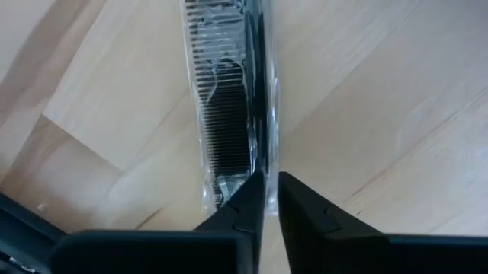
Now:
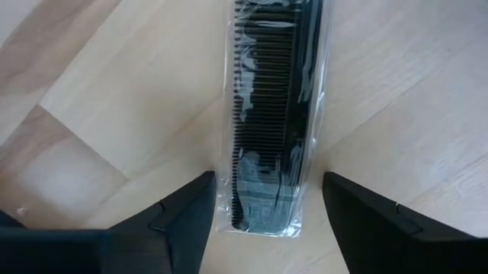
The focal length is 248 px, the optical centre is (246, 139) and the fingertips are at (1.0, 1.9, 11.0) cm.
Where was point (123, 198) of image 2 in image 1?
[122, 190]
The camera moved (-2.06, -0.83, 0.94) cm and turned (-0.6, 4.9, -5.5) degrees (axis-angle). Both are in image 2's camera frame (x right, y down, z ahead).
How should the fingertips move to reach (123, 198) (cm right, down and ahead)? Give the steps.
Same point in image 1: (122, 190)
Lens distortion: small
With the camera's turn undone = (122, 190) rotated by (0.6, -4.9, 5.5) degrees = (90, 176)
Shift in x = 90 − 123 = -33 px
Pixels from centre = 90 − 246 = -156 px
Depth = (focal length × move right − pixels from centre × move ahead) ÷ shift = (248 × (-2.06) − (-156) × 0.94) ÷ (-33) = (-510.88 − (-146.64)) ÷ (-33) = -364.24 ÷ (-33) = 11.0 cm
Right of the camera = (x − centre x) × depth ÷ focal length = (123 − 246) × 11.0 ÷ 248 = -5.5 cm
Down from the camera = (y − centre y) × depth ÷ focal length = (198 − 139) × 11.0 ÷ 248 = 2.6 cm
From the fingertips = (right, down, depth) − fingertips = (-5.5, 2.6, 11.0) − (1.0, 1.9, 11.0) = (-6.5, 0.7, 0.0) cm
Between the fingers? no
